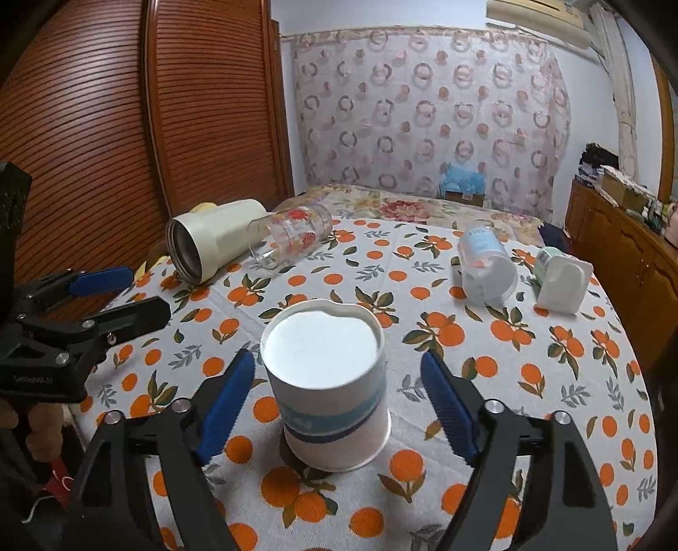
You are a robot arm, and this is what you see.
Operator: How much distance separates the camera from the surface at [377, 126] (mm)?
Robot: The depth is 1841 millimeters.
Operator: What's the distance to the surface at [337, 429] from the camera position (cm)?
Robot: Around 10.2 centimeters.
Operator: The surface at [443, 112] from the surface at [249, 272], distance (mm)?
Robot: Around 2052 millimeters, point to point.
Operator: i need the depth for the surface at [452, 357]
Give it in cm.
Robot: That's 19.1 centimeters.
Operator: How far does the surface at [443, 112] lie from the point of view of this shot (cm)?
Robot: It's roughly 158.0 centimeters from the lens.
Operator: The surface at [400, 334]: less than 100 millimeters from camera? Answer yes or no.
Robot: No.
